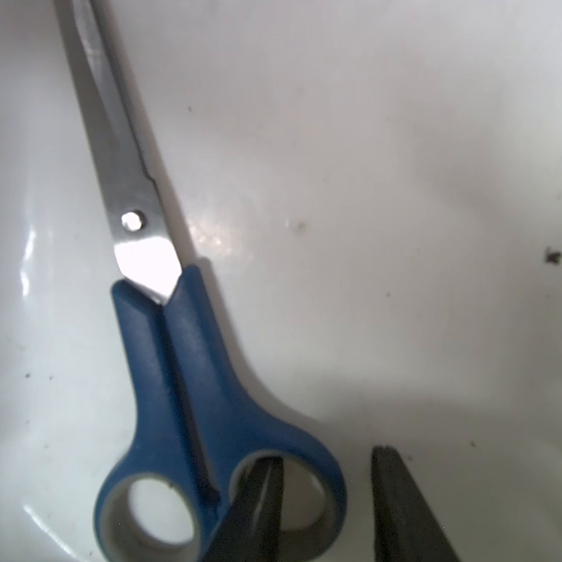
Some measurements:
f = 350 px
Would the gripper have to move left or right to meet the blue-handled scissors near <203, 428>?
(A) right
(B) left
(B) left
